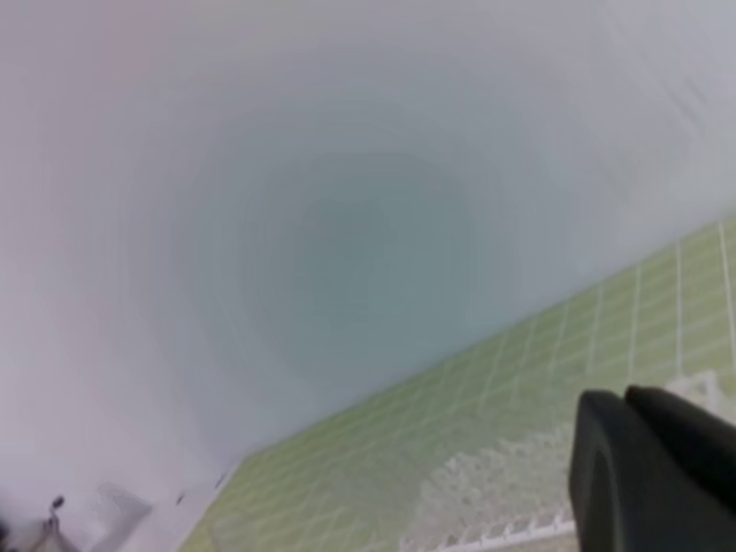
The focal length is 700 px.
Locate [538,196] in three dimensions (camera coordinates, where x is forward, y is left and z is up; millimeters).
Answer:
(832, -217, 119)

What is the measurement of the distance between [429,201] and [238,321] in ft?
1.346

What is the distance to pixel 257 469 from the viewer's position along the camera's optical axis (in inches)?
47.82

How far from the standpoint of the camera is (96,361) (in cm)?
133.7

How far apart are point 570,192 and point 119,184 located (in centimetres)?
66.3

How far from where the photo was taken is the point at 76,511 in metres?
1.652

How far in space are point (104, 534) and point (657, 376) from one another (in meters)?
1.433

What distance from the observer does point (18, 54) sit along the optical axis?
3.281 ft

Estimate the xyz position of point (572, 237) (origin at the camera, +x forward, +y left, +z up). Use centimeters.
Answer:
(84.5, -26.0, 7.0)

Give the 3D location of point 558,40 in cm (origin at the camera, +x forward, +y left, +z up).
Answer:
(73.1, -21.0, 26.5)

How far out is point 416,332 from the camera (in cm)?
101.1

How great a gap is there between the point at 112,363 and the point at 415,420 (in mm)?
682

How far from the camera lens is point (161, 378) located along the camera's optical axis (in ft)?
4.233

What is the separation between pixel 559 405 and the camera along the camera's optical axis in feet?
2.243

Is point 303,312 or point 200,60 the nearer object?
point 200,60

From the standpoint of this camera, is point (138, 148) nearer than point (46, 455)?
Yes

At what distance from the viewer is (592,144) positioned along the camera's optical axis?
777 mm

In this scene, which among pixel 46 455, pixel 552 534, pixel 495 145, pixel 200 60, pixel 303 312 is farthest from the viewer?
pixel 46 455

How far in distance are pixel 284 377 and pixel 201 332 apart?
6.33 inches

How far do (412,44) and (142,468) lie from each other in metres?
1.064

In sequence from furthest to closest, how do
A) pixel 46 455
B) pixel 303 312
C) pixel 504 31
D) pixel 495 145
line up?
pixel 46 455
pixel 303 312
pixel 495 145
pixel 504 31

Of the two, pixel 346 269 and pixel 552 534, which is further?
pixel 346 269

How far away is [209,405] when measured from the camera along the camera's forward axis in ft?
4.208
